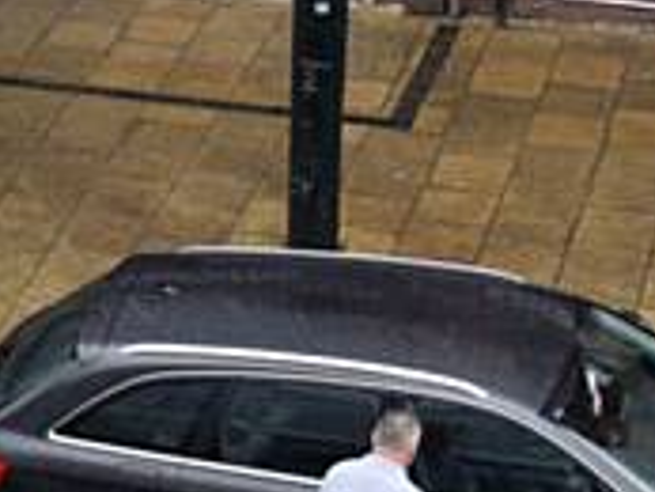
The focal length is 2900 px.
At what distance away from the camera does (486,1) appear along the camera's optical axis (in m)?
16.0

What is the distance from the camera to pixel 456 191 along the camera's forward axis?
13997 millimetres

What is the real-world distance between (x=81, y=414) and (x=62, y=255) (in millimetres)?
3323

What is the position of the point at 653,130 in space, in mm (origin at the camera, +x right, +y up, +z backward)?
(1606, 573, -14700)

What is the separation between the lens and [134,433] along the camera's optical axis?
9922 mm

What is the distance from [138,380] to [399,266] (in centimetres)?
126

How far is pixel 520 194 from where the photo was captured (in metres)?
14.0

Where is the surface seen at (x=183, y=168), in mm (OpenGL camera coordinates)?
(-699, 379, -14153)

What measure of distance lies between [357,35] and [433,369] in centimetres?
614

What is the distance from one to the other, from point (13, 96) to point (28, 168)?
0.94m

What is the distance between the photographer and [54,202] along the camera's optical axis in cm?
1372

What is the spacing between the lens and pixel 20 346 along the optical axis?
1042 cm

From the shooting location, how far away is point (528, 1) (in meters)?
15.9

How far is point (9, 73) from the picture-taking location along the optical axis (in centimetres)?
1516

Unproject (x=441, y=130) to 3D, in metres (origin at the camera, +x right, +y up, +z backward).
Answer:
(0.56, 0.58, -14.66)

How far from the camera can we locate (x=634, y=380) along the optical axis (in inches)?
407
